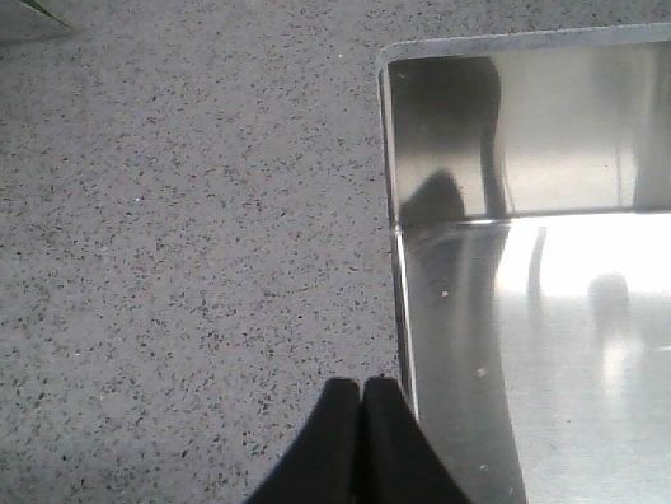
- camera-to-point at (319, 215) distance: 342 mm
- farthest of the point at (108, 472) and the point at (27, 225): The point at (27, 225)
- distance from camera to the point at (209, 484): 274 mm
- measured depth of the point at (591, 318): 491 mm
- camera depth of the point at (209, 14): 438 mm
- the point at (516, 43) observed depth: 408 mm
